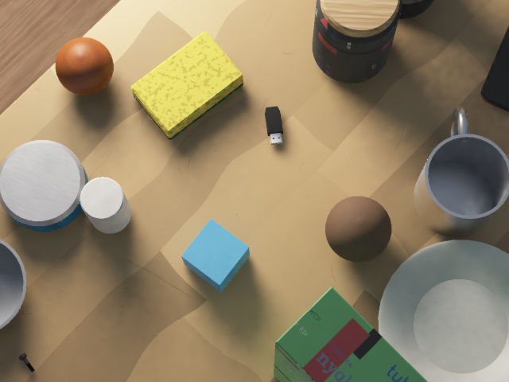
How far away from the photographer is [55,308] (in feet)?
3.88

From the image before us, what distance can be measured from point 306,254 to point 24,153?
0.29 metres

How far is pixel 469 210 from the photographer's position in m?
1.20

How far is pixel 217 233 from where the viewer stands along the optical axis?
115.2cm

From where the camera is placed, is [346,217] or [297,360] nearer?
[297,360]

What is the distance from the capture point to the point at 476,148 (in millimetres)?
1156

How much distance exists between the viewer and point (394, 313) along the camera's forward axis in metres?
1.16

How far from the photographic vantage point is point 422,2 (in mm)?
1216

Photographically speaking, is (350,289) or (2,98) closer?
(350,289)

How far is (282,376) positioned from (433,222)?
0.698 ft

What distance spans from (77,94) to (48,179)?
0.09m

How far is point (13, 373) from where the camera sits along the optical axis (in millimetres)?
1169

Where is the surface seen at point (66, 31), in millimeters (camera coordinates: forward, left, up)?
(1965, 300, 254)

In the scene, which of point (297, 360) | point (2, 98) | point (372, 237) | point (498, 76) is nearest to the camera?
point (297, 360)

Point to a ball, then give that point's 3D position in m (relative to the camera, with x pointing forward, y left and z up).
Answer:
(358,228), at (1.134, -0.095, -0.035)

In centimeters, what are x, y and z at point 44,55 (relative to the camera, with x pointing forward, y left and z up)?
(195.6, 33.2, 21.5)

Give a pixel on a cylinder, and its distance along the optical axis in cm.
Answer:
(106, 204), 113.7 cm

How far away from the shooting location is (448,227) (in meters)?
1.16

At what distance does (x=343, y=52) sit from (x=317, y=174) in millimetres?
132
